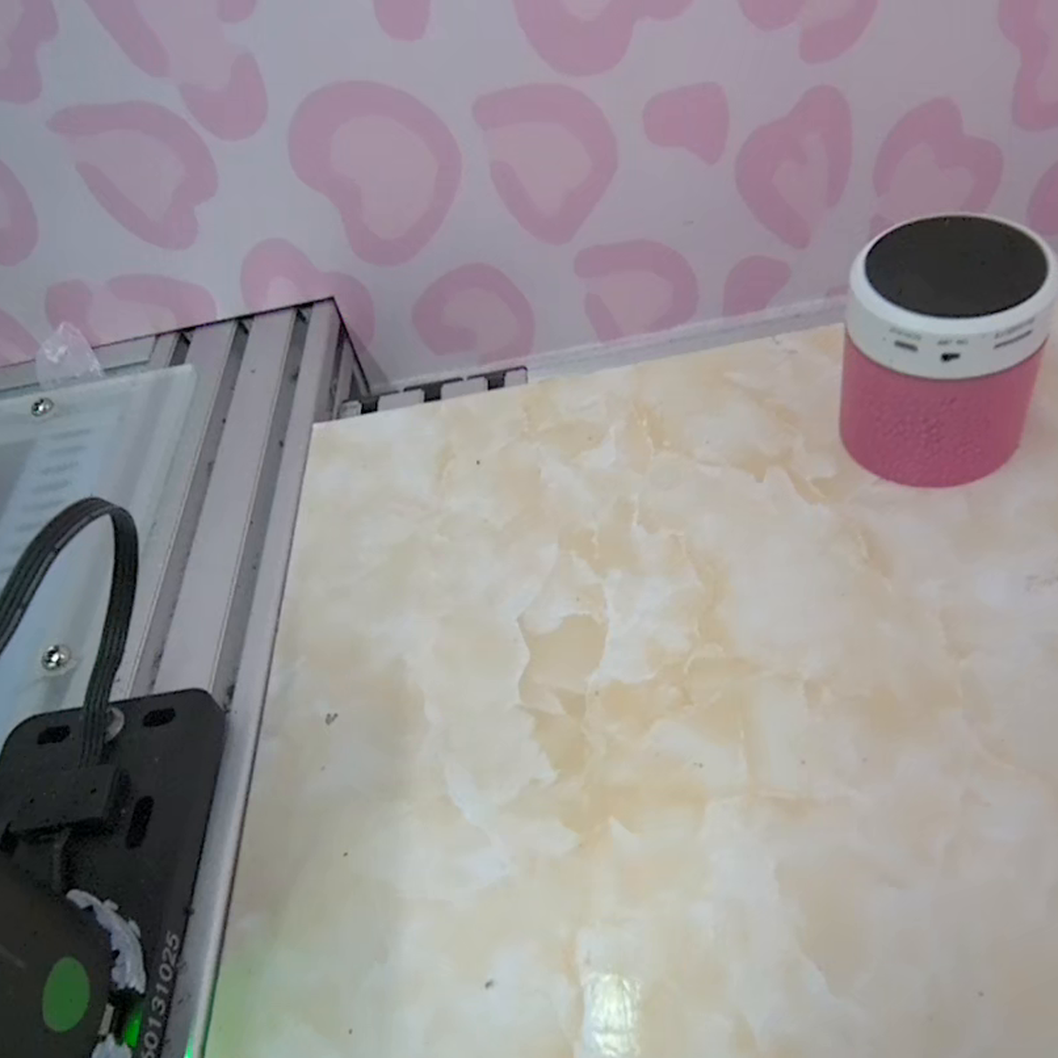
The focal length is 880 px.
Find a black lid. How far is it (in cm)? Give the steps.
Pixel: (957, 268)
Endpoints: (864, 267), (1049, 267)
Size in pixels = 1049 - 864 = 185 px
Actual size ~ 5.3 cm
Distance = focal length * actual size / size in pixels = 880 * 5.3 / 185 = 25.2 cm
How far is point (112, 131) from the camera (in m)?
0.367
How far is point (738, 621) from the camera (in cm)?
27.8
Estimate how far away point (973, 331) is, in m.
0.256
